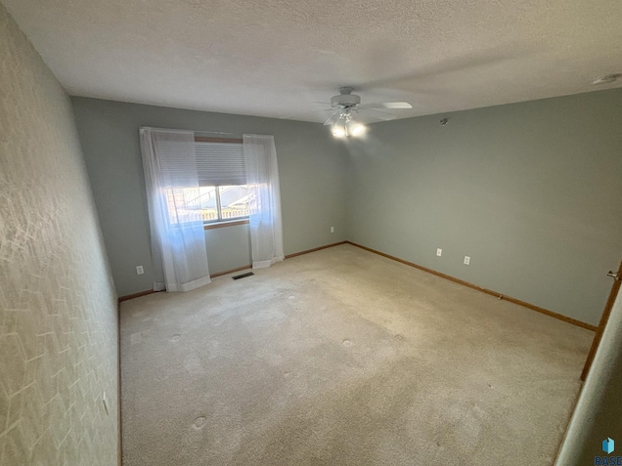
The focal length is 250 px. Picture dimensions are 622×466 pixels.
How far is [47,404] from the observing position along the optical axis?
2.48ft

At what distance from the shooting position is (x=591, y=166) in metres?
2.34

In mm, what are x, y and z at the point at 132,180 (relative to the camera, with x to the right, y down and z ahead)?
(-2085, -617, 2915)

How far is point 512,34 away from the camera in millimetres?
1282

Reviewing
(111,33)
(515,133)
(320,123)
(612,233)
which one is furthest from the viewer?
(320,123)

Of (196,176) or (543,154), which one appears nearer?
(543,154)

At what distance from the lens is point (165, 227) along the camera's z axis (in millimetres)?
3131

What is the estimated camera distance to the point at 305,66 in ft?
5.67

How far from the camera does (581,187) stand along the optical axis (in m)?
2.41

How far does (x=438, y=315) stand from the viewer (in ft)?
9.12

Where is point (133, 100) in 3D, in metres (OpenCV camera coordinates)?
(-1.87, -1.40, 2.63)

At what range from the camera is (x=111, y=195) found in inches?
111

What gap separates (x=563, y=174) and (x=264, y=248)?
148 inches

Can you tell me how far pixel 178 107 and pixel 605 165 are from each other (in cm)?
444

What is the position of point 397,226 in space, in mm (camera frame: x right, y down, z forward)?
(1459, -115, 4202)

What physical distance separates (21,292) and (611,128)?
3961mm

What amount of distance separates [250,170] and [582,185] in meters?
3.75

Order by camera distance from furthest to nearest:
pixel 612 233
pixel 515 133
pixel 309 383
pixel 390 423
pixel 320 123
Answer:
pixel 320 123
pixel 515 133
pixel 612 233
pixel 309 383
pixel 390 423

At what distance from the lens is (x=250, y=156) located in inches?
143

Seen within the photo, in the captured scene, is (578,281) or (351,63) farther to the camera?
(578,281)

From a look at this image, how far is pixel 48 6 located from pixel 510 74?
2.75m

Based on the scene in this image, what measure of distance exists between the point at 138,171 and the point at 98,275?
1.47 metres

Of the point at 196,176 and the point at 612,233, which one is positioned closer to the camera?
the point at 612,233
